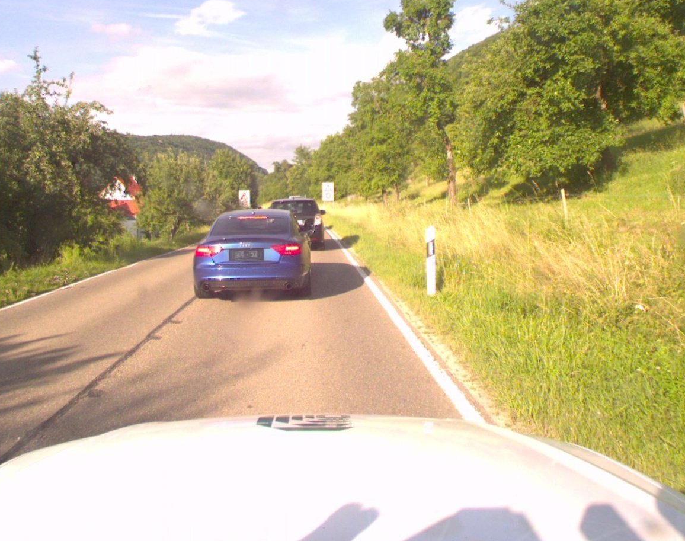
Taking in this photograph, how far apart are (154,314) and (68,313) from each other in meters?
1.42

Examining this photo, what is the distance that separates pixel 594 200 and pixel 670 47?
5104 millimetres

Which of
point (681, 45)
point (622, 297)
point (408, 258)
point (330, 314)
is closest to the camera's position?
point (622, 297)

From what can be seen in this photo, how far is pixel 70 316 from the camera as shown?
7.78m

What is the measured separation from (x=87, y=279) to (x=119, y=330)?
599cm

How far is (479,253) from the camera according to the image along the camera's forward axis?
10.0 metres

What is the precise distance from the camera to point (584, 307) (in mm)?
6435

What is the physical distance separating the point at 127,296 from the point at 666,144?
1909 cm

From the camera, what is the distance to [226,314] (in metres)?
7.80

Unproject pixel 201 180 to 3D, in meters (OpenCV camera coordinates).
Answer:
(-10.39, -6.44, 40.67)

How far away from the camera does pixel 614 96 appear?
1872 cm

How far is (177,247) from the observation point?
21.7 metres

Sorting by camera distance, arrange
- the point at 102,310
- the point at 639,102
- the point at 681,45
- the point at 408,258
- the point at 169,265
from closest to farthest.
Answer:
1. the point at 102,310
2. the point at 408,258
3. the point at 169,265
4. the point at 681,45
5. the point at 639,102

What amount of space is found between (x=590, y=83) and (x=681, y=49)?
10.6 ft

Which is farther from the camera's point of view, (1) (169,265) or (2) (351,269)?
(1) (169,265)

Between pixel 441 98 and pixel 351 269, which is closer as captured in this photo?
pixel 351 269

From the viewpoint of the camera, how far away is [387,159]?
1384 inches

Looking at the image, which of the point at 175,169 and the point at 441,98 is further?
the point at 175,169

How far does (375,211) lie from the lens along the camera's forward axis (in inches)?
995

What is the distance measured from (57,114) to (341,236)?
38.3 ft

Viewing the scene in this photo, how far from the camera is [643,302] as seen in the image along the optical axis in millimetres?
5971

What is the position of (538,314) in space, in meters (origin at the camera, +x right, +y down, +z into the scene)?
(2.22, 0.47, 6.96)

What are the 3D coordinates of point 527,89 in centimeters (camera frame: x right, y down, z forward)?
(569, -558, 1785)
